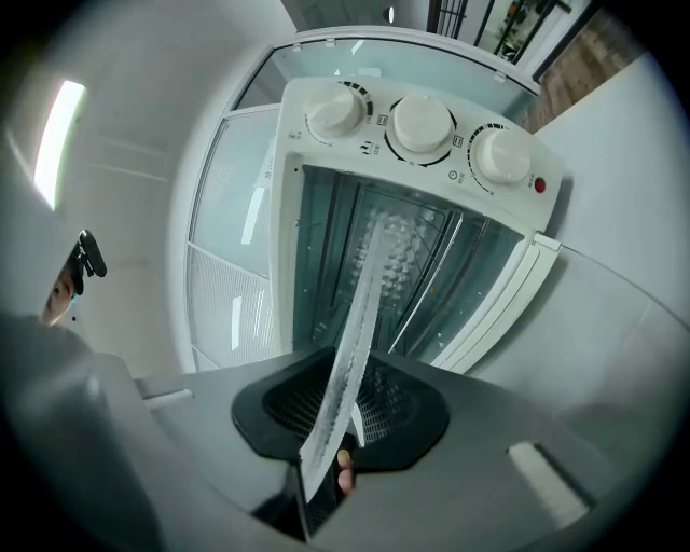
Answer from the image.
Which is closer to where the photo was taken from, the spot at (279, 146) or the spot at (405, 231)? -> spot at (279, 146)
The spot at (306, 291) or the spot at (390, 162): which one is farther away from the camera? -> spot at (306, 291)
What depth does the camera see the spot at (477, 204) at, in m? -> 0.096
Estimate the true distance between the spot at (279, 146) and the spot at (306, 291). Answer in m. -> 0.188
I'd like the distance from the camera to the spot at (203, 320). Answer in m. -> 1.142
Please tell me the depth of the spot at (430, 275) as seen from the camera. Answer in m. -> 0.327
